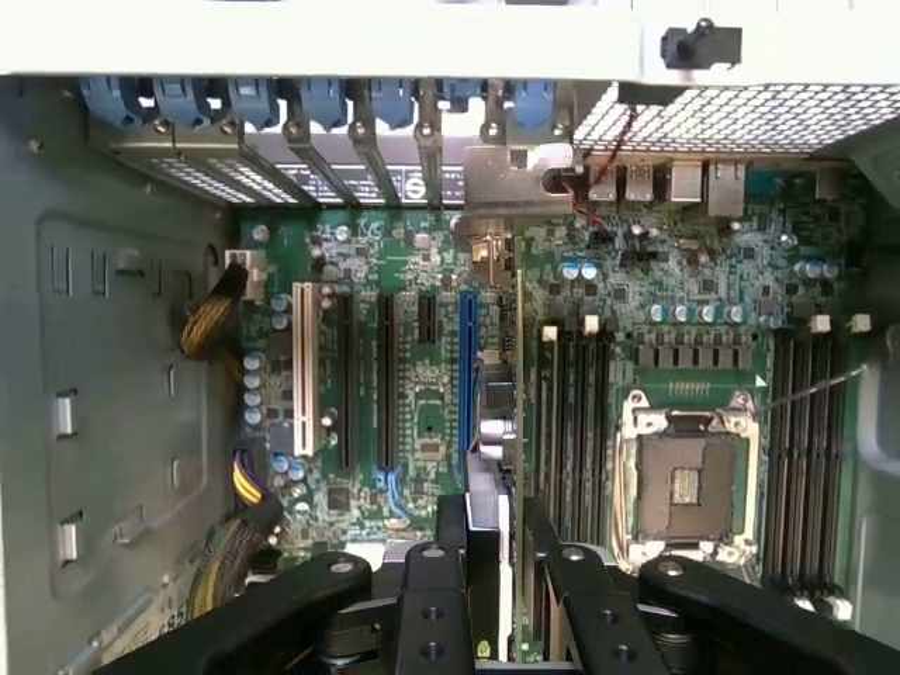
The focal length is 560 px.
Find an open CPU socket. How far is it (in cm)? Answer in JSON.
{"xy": [689, 478], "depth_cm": 28.9}
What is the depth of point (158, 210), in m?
0.215
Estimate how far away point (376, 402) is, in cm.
28.5
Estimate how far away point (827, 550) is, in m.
0.289
